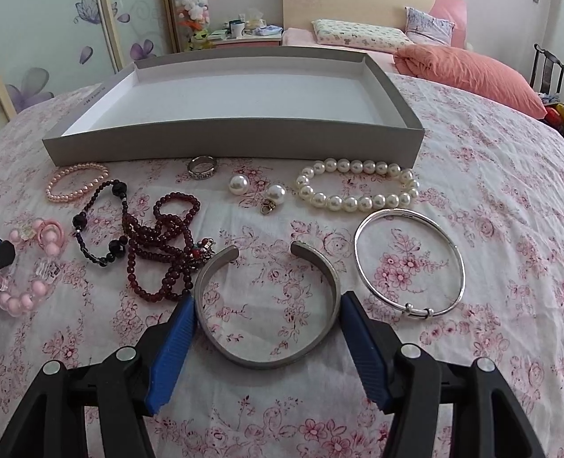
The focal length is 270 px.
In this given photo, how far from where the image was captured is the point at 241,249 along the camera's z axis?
5.75 inches

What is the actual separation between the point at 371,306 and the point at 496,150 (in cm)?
24.5

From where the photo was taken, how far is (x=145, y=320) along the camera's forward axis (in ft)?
0.385

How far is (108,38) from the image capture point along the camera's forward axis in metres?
0.986

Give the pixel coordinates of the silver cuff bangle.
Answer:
(269,356)

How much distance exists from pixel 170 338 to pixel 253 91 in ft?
0.860

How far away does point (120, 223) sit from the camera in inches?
6.16

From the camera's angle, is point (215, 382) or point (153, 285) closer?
point (215, 382)

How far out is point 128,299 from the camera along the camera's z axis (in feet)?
0.406

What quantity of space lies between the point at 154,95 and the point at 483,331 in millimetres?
376

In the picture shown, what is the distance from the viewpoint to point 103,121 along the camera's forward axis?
247mm

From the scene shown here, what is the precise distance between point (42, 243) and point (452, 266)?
0.272 m

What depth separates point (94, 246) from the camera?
5.70 inches

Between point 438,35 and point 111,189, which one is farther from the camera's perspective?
point 438,35

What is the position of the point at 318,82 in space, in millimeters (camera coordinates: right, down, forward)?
(43, -170, 286)

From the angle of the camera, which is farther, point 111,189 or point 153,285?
point 111,189

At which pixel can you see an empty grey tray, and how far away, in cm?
(234, 142), 18.1 cm

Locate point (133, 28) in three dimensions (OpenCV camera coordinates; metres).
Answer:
(-0.889, -1.232, 1.156)

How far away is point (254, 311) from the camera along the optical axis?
12.3 cm
